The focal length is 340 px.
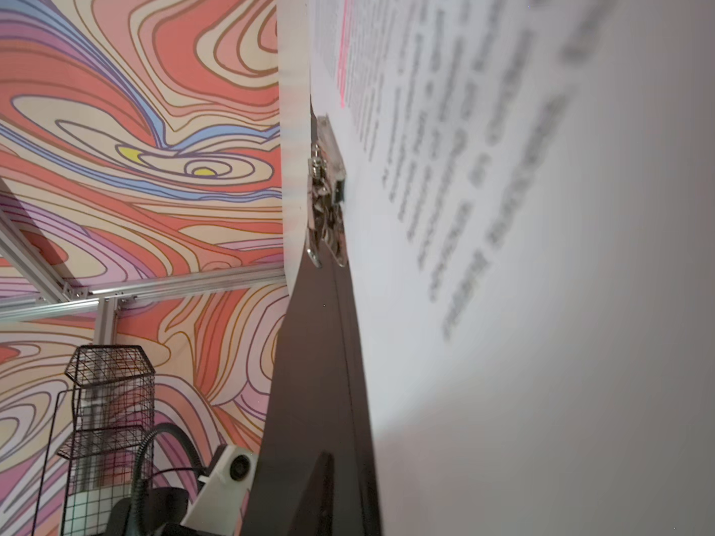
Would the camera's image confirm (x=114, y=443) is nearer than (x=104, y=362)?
Yes

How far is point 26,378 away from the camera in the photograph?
62.4 centimetres

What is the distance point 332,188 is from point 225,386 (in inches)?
25.57

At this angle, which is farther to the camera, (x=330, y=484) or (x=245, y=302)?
(x=245, y=302)

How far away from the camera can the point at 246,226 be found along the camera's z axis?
0.710 m

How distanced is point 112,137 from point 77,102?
0.185 feet

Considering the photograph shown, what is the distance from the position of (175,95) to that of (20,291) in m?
0.534

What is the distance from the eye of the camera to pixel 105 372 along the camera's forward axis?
0.621 m

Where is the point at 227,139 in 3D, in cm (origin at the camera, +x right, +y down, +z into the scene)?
(-21.4, -19.7, 55.6)

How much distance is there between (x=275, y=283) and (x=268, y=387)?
238 mm

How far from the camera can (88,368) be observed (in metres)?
0.616

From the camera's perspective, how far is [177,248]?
2.332 ft

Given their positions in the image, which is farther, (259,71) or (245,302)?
(245,302)

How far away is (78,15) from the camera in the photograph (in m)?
0.397

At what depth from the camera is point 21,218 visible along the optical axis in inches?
22.29

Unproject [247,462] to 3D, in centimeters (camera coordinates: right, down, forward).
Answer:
(-11.0, 18.3, 33.6)

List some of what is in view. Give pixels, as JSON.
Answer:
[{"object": "black cover", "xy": [311, 366]}, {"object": "metal spine clip", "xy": [328, 199]}]

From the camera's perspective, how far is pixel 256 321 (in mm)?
762
